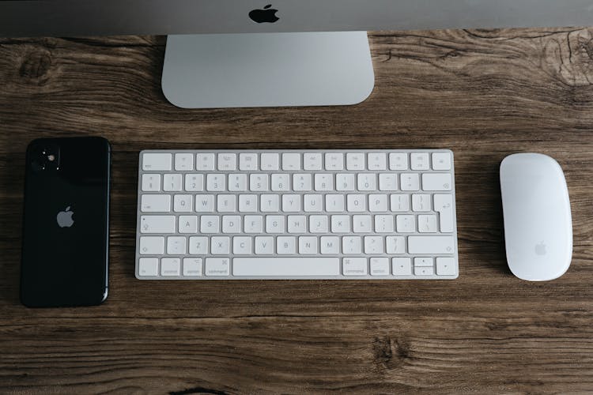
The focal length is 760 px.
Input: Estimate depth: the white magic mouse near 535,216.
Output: 0.66 m
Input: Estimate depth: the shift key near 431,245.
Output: 0.67 m
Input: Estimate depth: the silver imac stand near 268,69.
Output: 0.70 m
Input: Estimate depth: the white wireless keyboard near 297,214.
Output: 0.68 m
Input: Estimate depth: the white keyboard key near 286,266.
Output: 0.67 m
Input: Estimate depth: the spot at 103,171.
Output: 0.69 m
